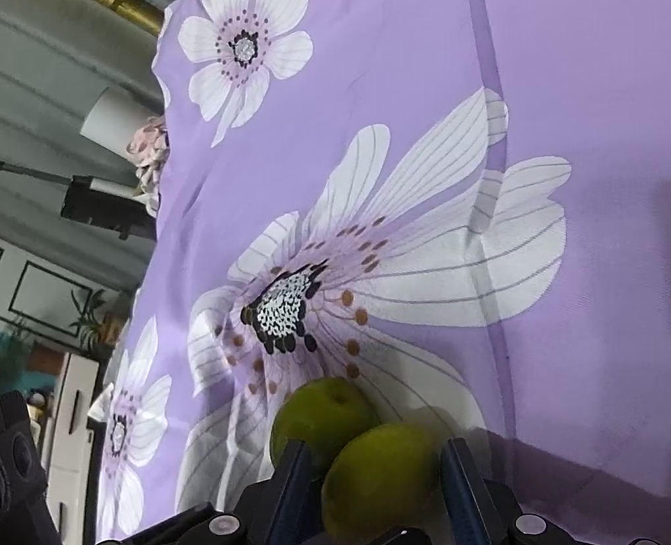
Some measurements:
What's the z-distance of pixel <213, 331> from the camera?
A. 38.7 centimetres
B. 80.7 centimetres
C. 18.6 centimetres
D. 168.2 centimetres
C. 18.6 centimetres
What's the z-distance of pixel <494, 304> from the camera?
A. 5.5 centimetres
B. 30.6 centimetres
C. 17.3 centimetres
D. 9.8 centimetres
D. 9.8 centimetres
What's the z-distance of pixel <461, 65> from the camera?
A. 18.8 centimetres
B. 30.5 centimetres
A. 18.8 centimetres
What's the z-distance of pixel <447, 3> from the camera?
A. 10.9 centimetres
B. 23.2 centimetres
B. 23.2 centimetres
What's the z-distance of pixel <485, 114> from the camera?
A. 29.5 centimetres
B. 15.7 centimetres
B. 15.7 centimetres
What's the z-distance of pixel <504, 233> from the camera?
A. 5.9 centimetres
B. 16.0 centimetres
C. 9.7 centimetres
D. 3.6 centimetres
C. 9.7 centimetres
